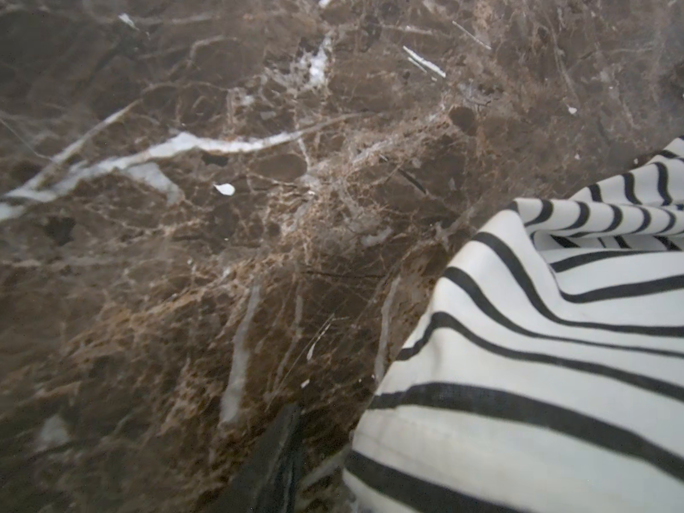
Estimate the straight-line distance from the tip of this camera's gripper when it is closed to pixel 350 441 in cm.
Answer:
1.6

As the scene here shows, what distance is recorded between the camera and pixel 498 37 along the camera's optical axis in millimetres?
166

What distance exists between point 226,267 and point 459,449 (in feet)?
0.29

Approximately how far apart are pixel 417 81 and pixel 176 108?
0.11 meters

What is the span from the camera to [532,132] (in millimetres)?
156

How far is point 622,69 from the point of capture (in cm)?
19.2

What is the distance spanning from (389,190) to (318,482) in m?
0.11

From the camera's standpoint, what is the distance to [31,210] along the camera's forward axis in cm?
9.8

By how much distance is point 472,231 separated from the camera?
0.13 metres

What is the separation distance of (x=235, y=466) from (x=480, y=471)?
7.5 cm

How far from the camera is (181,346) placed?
0.10 meters

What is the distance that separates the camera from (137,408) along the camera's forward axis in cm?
9.3

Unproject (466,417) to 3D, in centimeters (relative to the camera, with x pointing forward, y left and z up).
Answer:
(6.5, -2.9, -3.5)

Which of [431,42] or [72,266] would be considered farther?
[431,42]

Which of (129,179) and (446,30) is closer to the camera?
(129,179)

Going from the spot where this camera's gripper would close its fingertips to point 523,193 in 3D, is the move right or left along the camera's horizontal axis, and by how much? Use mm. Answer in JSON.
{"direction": "right", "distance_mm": 89}

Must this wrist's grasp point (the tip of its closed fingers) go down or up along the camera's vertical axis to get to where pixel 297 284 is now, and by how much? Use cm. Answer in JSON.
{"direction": "up", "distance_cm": 4.0}

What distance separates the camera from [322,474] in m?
0.10

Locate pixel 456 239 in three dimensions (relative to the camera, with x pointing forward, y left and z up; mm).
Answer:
(131, -54, 7)

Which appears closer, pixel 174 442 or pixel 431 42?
pixel 174 442

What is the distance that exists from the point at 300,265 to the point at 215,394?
0.159 feet

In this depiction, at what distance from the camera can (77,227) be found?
0.10 meters

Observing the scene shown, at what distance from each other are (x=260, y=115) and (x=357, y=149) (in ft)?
0.14

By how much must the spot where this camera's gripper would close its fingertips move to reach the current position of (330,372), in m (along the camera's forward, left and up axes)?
(0.012, 0.012, 0.010)

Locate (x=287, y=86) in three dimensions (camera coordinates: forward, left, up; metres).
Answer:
(0.127, 0.023, 0.069)
